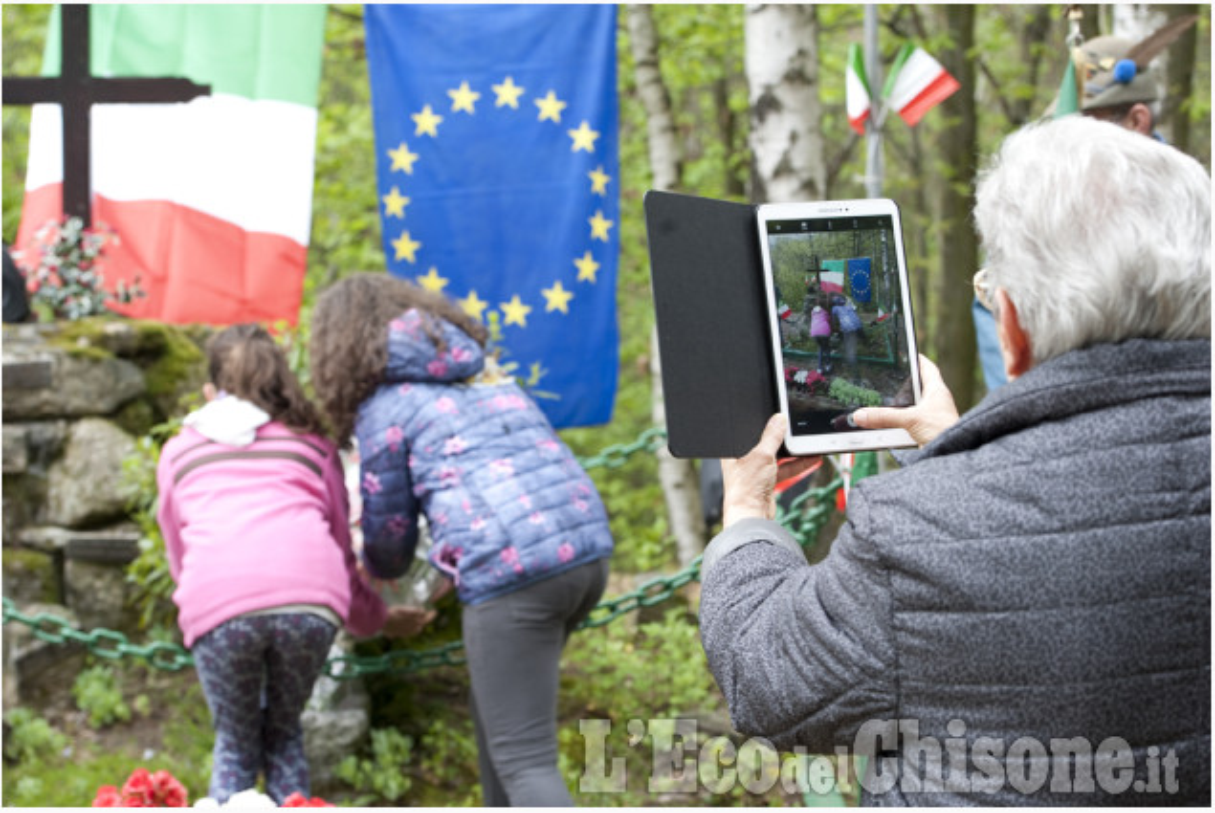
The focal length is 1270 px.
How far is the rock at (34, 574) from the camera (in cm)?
526.2
